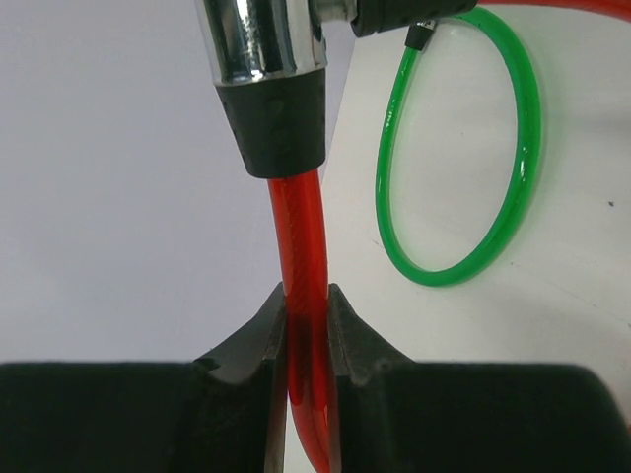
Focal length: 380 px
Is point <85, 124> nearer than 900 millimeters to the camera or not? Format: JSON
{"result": true}

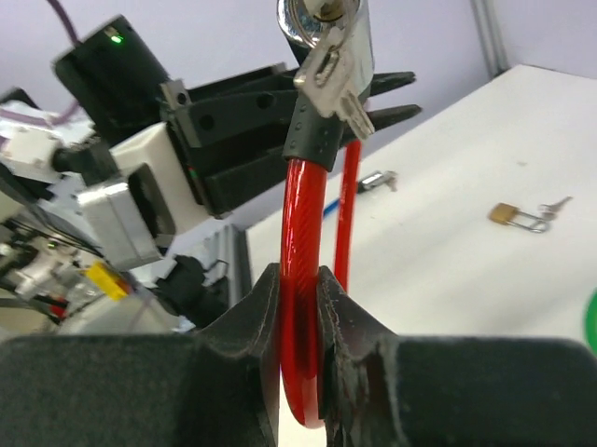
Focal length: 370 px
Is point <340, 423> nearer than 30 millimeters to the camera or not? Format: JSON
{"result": false}

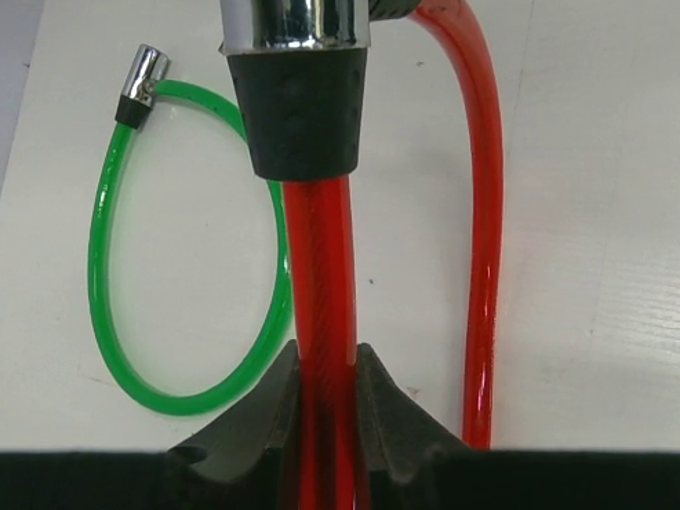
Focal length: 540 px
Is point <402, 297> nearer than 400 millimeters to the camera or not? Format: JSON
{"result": true}

